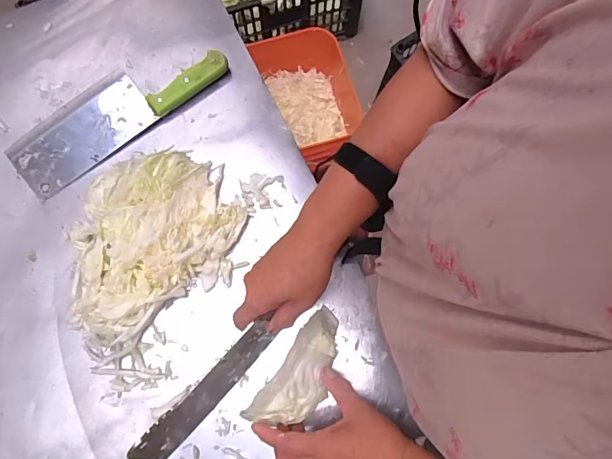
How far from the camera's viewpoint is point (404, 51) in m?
1.146

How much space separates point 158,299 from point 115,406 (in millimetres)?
134

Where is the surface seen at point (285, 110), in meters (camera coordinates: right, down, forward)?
(-0.053, -0.311, 1.143)

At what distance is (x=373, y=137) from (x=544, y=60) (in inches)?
6.72

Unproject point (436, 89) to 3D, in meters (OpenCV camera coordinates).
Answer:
(0.103, -0.111, 0.350)

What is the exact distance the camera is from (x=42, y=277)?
508 mm

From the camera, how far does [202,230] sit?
0.506m

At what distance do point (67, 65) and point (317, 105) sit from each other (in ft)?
2.327

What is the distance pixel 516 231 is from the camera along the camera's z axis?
206mm

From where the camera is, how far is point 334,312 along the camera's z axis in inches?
20.08

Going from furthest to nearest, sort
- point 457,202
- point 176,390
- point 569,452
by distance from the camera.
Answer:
point 176,390, point 457,202, point 569,452

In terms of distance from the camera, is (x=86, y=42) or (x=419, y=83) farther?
(x=86, y=42)

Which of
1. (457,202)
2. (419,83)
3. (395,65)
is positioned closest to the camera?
(457,202)

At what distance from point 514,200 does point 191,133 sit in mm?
432

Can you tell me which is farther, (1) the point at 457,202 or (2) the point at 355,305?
(2) the point at 355,305

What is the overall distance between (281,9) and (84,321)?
1060mm

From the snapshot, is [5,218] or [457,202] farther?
[5,218]

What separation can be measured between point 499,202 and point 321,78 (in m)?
1.053

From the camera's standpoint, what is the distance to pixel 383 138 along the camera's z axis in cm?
37.3

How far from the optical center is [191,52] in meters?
0.573

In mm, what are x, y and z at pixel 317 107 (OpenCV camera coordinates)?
(31, -325, 1171)

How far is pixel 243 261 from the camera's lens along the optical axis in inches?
20.53

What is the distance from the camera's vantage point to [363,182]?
14.86 inches
